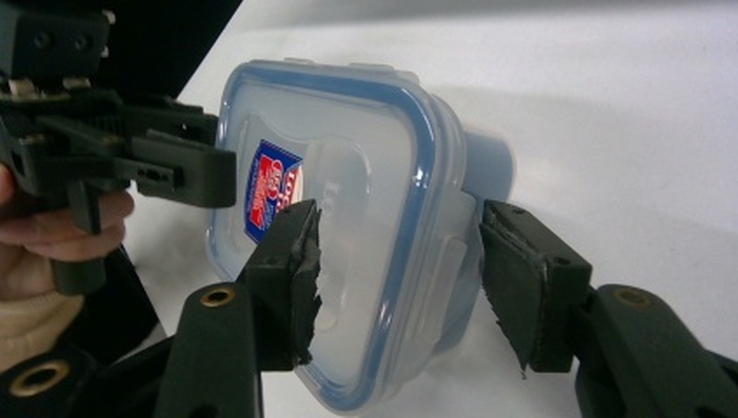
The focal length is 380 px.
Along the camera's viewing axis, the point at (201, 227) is 11 in out.
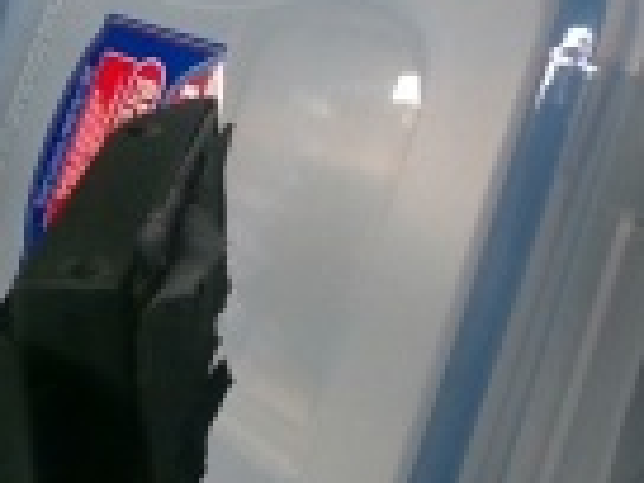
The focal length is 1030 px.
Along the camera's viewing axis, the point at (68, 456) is 3 in out.
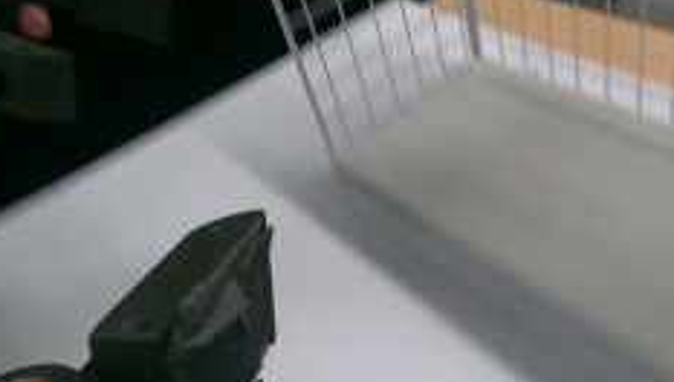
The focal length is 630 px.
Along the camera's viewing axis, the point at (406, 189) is 16 in out.
